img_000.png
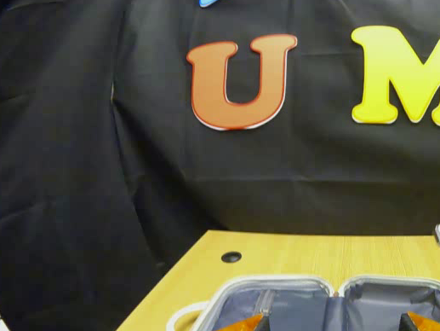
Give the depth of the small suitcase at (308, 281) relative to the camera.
About 38.9 cm
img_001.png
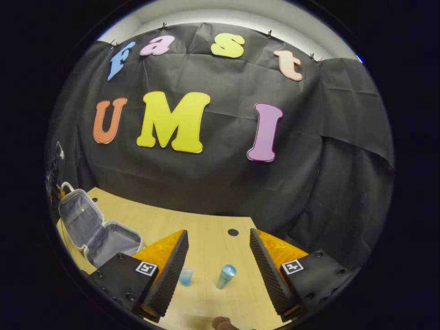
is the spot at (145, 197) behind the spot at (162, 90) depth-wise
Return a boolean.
True
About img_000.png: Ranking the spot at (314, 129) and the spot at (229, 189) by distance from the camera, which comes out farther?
The spot at (229, 189)
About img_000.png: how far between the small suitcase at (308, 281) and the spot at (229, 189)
About 36.4 cm
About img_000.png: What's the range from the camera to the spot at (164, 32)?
About 69.3 cm
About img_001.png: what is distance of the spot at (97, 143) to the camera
About 67.8 cm
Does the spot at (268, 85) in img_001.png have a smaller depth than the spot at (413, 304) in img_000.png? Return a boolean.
False
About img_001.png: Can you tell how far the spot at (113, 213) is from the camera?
About 60.3 cm
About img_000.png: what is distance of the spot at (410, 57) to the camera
About 46.3 cm
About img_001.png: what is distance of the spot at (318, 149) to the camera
About 78.1 cm
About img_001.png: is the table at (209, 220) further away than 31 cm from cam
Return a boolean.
True
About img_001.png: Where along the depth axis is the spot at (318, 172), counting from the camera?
About 81.8 cm
